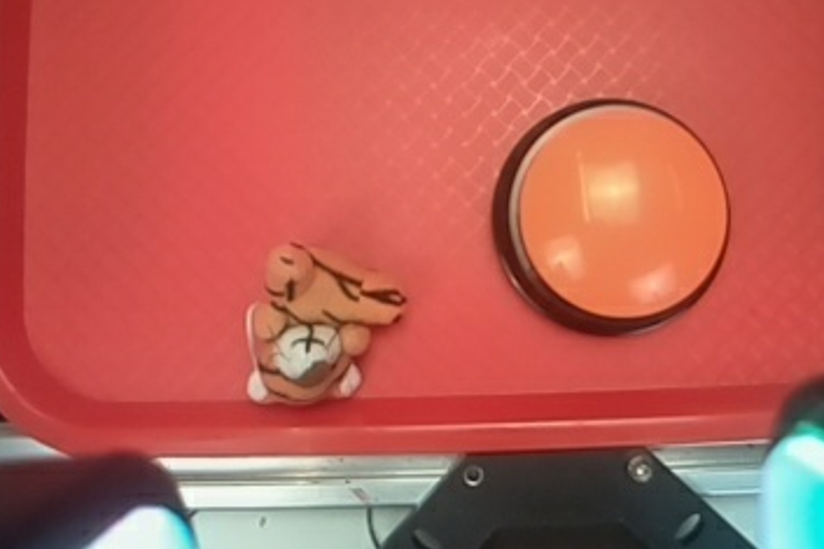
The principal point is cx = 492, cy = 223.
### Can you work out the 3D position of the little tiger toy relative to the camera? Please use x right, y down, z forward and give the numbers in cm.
[-6.3, 3.5, 27.9]

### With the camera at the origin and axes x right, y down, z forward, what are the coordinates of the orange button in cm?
[4.3, -0.3, 26.5]

